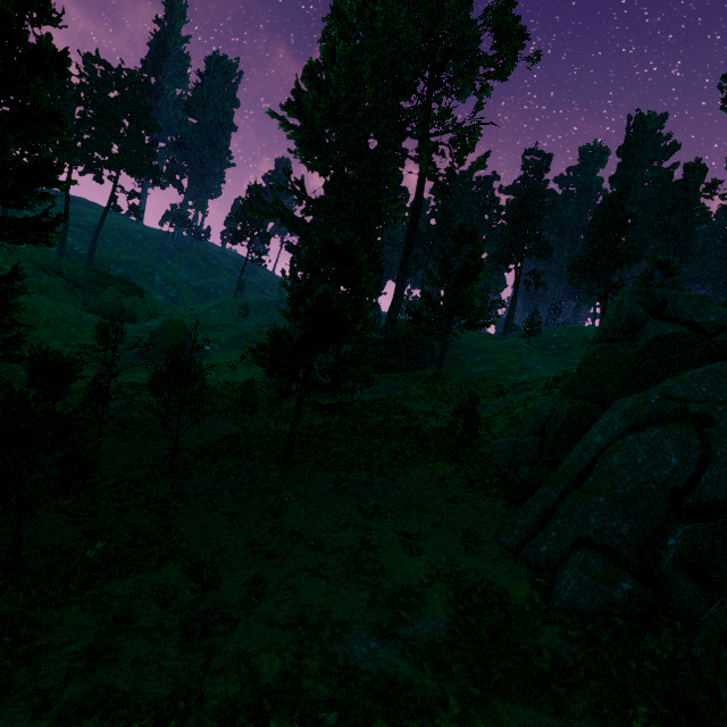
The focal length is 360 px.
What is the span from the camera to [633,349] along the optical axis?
17.1 m

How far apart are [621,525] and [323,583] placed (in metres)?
9.27

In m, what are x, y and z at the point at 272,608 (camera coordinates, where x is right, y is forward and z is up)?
(-2.39, 9.51, -6.40)

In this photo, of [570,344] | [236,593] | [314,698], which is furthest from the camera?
[570,344]

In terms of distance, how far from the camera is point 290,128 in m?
48.8

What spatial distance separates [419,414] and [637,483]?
15.8m

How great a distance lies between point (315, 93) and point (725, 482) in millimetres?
56295

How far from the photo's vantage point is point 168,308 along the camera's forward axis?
7006 cm

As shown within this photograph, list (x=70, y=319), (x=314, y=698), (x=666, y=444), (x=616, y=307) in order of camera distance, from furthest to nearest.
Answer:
(x=70, y=319) → (x=616, y=307) → (x=666, y=444) → (x=314, y=698)

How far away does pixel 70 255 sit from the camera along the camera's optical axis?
6931cm

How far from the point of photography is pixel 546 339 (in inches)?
2480

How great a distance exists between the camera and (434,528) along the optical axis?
543 inches

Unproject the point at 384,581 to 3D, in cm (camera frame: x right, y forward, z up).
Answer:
(62, 1077, -644)

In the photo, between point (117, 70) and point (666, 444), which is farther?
point (117, 70)

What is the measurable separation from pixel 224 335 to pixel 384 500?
41.9 metres

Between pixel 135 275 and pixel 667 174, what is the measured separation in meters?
103

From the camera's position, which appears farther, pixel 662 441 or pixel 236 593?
pixel 662 441

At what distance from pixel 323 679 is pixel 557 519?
888 centimetres

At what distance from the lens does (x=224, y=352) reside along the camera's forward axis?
46.9 meters

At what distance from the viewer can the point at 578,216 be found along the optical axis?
7925 cm

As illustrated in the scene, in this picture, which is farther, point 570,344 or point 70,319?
point 570,344

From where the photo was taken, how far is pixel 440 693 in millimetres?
7641

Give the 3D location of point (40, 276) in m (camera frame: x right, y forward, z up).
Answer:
(-45.95, 51.69, 12.36)
